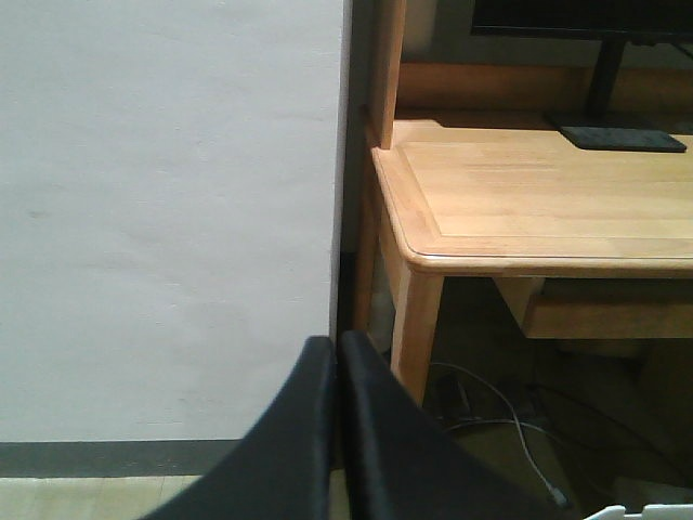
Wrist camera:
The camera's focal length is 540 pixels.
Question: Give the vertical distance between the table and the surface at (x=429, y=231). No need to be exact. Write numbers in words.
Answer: Zero centimetres.

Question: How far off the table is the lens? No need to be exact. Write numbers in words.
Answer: Twenty-nine centimetres.

